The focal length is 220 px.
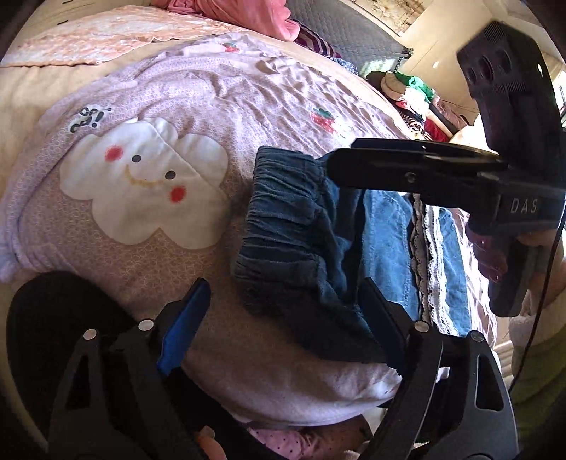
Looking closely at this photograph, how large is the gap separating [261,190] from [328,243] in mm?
42

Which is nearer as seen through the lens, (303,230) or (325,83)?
(303,230)

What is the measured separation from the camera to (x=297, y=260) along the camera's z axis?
0.318 ft

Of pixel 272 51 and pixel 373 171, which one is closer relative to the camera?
pixel 373 171

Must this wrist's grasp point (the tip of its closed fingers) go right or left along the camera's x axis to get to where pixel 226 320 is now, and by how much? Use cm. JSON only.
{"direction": "left", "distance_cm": 3.3}

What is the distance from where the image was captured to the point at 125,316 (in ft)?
0.32

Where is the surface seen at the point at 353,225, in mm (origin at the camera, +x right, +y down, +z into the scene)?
(43, 0, 129)

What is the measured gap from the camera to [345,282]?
116 millimetres

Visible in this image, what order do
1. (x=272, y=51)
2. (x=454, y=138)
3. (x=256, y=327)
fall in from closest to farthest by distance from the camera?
(x=256, y=327) < (x=272, y=51) < (x=454, y=138)

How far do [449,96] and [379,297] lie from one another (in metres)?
2.87

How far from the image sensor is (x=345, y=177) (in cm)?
9.4

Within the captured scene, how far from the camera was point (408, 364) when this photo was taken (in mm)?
54

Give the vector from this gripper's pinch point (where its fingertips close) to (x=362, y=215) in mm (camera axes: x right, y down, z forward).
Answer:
(52, -42, 3)

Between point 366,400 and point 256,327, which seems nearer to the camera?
point 256,327

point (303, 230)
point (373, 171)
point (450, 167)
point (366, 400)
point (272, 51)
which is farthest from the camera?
point (272, 51)

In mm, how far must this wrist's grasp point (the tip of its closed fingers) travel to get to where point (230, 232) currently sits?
46

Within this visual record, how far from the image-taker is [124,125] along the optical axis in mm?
124

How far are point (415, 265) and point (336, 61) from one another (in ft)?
6.03

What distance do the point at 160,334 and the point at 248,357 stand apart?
0.251 feet

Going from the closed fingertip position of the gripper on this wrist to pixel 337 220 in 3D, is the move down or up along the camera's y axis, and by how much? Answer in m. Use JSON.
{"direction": "up", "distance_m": 0.038}

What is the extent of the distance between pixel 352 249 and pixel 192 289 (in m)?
0.09

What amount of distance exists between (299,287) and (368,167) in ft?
0.20

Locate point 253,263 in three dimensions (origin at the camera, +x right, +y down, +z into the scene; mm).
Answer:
(-12, 16, 91)

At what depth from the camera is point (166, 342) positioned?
2.48 inches

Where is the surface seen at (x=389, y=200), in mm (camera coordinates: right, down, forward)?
(95, -22, 176)

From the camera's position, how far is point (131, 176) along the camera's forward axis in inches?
4.72

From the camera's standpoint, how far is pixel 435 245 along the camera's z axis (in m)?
0.21
